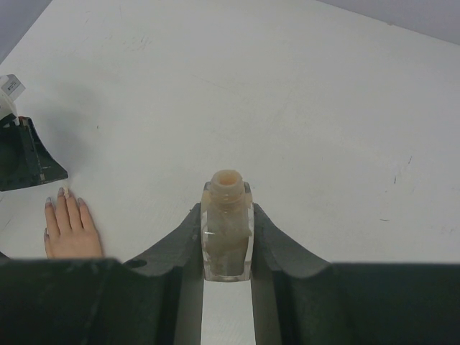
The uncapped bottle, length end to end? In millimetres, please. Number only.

46

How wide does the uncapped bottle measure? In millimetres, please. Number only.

21

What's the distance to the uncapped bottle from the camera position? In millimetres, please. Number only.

108

